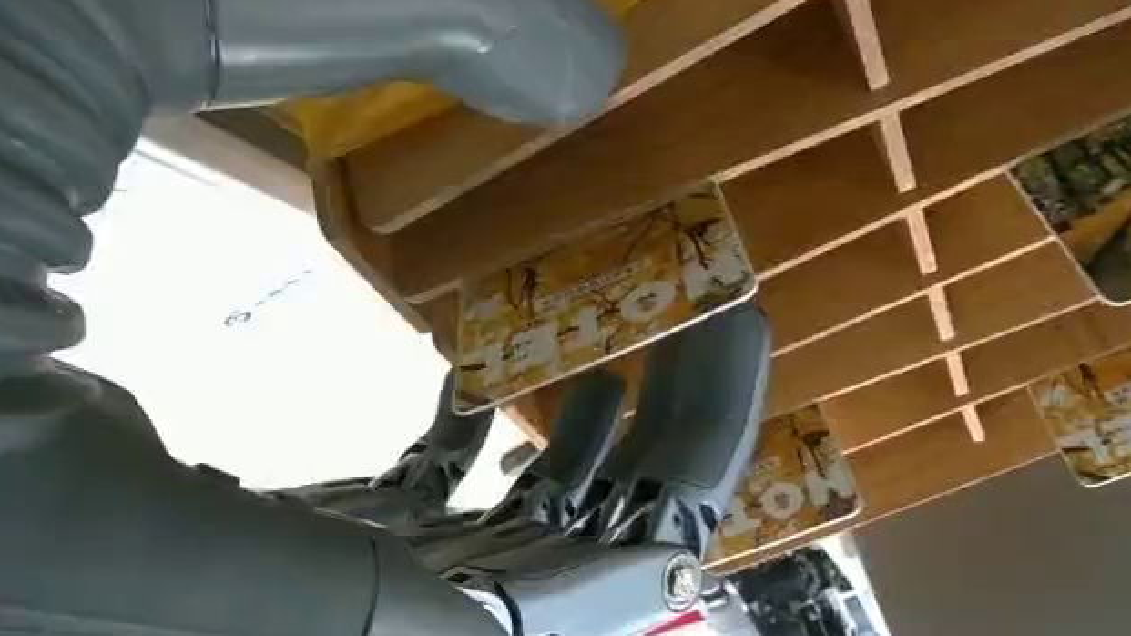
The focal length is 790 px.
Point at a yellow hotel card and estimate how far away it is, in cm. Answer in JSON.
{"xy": [603, 292], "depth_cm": 14.2}
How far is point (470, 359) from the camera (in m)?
0.15
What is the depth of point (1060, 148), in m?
0.16
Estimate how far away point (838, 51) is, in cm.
14.9
